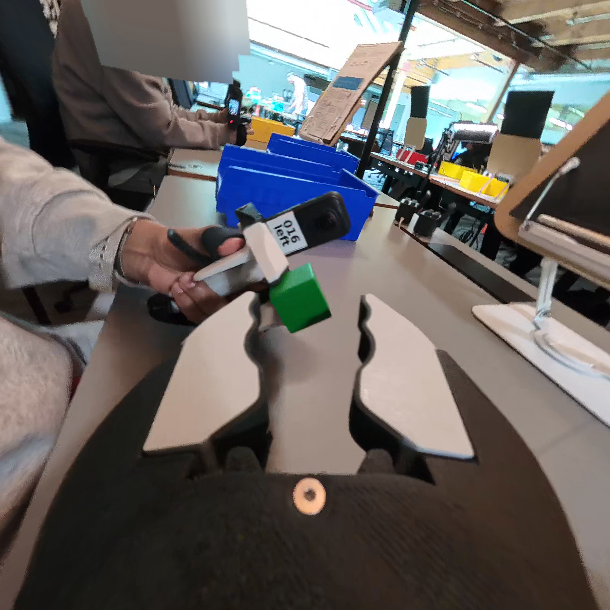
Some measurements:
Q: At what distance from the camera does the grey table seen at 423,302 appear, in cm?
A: 41.9
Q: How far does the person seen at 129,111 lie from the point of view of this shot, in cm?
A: 83.2
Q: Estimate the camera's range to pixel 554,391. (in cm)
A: 30.2
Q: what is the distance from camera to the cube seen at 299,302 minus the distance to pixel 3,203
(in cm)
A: -9.5
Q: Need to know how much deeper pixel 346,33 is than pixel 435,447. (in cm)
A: 498.7
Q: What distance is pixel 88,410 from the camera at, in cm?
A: 19.0
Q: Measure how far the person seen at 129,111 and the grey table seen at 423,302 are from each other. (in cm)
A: 100.4
